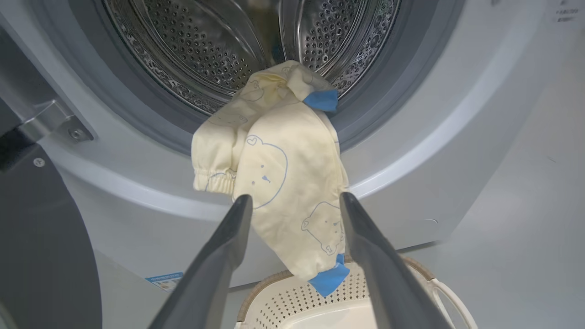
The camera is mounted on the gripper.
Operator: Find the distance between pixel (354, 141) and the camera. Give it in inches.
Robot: 9 in
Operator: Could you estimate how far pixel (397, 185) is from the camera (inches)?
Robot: 10 in
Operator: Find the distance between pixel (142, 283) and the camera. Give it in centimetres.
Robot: 37 cm
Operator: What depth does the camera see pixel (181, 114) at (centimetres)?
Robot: 25 cm
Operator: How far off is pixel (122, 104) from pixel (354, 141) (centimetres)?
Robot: 21 cm
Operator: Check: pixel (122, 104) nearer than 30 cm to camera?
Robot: yes
